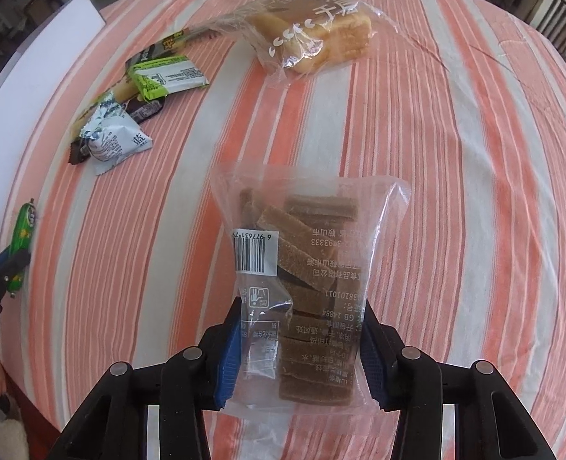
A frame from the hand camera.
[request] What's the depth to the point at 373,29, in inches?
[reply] The point at 373,29 sits about 6 inches away.
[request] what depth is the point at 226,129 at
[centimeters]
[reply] Estimated at 15 centimeters.
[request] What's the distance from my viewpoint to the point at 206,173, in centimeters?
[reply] I'd say 14 centimeters.
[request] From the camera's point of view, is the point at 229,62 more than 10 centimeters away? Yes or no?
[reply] yes
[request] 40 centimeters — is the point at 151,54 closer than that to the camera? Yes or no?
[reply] yes
